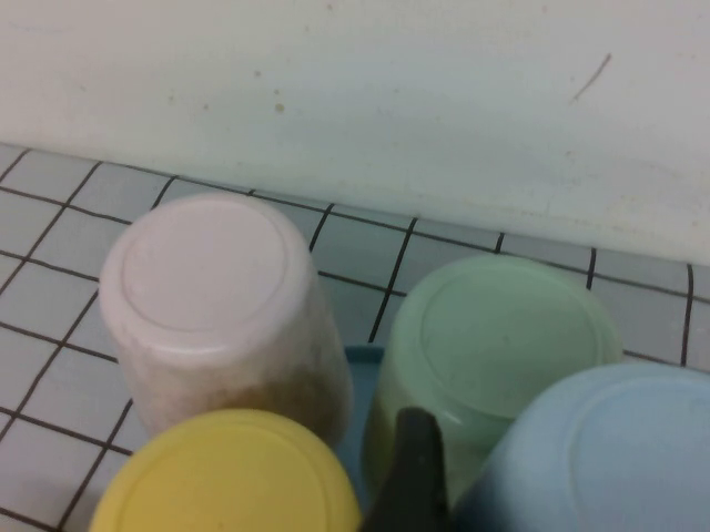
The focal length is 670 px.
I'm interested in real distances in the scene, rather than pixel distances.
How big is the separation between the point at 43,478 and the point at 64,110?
0.625 feet

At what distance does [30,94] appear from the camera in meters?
0.35

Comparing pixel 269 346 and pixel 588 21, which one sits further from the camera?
pixel 588 21

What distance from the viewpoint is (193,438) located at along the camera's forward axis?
6.09 inches

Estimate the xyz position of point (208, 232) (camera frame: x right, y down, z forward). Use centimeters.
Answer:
(-3.9, -1.2, 19.0)

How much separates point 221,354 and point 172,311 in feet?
0.06

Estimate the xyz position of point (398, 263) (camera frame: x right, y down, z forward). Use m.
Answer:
(0.026, -0.005, 0.332)

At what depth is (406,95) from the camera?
290mm

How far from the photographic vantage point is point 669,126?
0.27 meters

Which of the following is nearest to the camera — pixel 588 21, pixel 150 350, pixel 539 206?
pixel 150 350

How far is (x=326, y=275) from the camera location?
33.0 centimetres

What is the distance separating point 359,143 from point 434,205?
2.01 inches

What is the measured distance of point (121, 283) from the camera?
18.0 cm

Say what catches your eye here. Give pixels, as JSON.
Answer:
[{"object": "pale green cup", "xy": [499, 345]}]

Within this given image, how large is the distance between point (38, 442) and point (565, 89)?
0.26 metres

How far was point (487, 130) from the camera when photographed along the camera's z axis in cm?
29.4

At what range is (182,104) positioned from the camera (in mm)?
331
